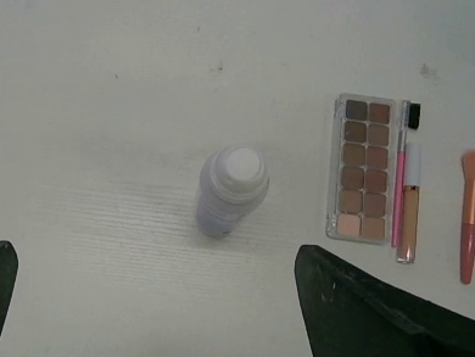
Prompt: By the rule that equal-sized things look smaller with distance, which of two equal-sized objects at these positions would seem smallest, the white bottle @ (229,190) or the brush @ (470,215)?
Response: the brush

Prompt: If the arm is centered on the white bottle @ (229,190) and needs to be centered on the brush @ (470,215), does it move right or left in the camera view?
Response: right

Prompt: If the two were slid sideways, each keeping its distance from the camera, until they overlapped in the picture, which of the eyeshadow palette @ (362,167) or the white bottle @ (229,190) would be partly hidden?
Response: the eyeshadow palette

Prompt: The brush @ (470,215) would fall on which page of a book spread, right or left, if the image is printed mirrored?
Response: left

